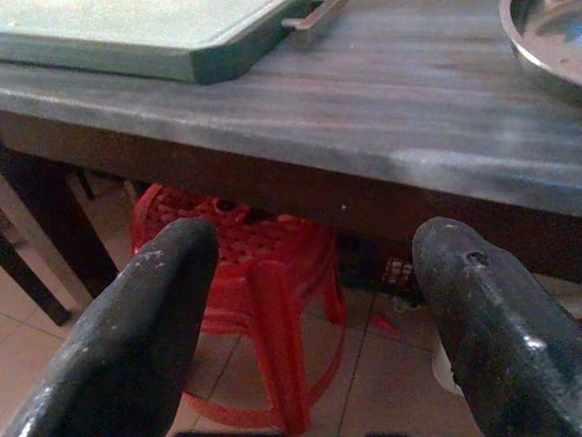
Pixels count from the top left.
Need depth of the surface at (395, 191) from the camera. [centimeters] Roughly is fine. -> About 19 cm.
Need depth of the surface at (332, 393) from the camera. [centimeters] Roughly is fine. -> About 78 cm.
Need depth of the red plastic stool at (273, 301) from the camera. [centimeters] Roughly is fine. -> About 47 cm.
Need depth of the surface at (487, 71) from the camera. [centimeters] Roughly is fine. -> About 24 cm.
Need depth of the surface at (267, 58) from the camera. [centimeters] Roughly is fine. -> About 27 cm.
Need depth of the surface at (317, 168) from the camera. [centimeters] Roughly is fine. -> About 20 cm.
